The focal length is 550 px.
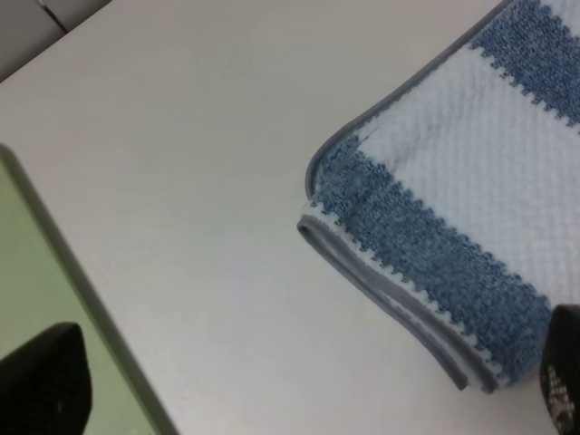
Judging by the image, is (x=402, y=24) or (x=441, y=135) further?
(x=402, y=24)

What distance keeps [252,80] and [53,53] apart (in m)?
0.178

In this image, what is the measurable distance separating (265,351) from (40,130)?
252 mm

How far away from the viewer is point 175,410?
1.123 ft

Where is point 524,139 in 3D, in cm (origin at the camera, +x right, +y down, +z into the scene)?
(13.6, -4.5, 32.1)

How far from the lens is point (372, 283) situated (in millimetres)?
319

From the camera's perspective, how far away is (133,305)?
1.214 ft

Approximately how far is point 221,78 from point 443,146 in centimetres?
17.7

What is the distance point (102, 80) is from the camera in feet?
1.437

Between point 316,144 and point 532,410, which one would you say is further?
point 316,144

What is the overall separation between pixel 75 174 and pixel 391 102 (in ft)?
0.775

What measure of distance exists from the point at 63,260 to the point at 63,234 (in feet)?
0.065

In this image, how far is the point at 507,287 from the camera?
0.965 feet

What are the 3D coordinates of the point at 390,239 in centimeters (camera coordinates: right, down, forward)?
(5.8, 1.4, 31.7)

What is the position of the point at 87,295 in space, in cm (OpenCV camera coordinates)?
(-13.8, 5.5, 37.9)

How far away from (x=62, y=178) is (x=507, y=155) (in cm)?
31.0

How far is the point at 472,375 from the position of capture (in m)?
0.294

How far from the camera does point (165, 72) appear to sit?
427mm

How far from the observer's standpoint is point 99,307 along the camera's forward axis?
375mm

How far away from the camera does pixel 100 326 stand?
0.370 m

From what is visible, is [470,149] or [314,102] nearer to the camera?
[470,149]
